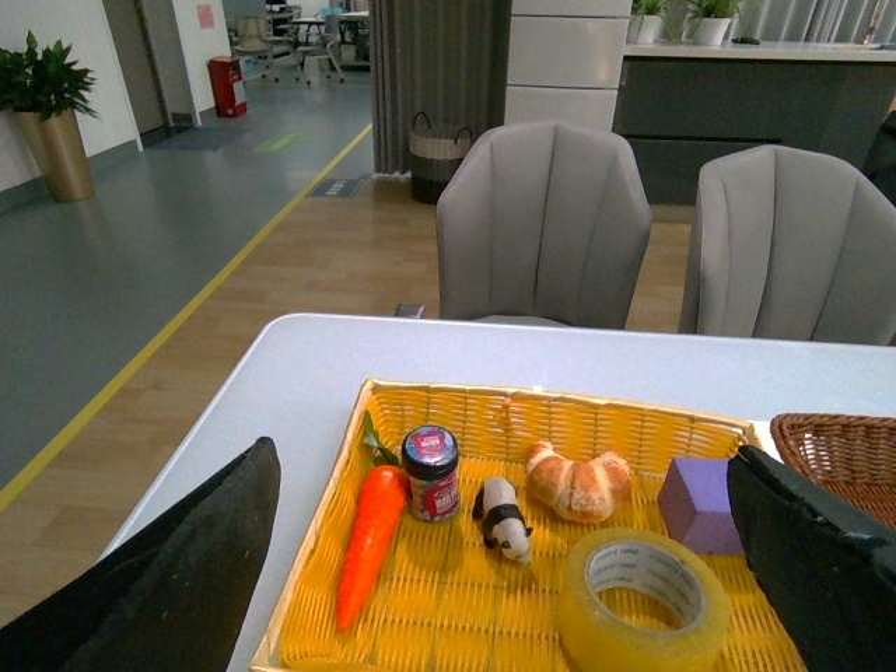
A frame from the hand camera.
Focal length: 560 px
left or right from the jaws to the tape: right
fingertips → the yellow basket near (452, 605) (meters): 0.377
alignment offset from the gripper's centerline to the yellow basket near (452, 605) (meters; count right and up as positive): -0.004, -0.323
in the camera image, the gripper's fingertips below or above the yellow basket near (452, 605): above
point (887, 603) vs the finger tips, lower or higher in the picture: lower
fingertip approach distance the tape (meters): 0.208
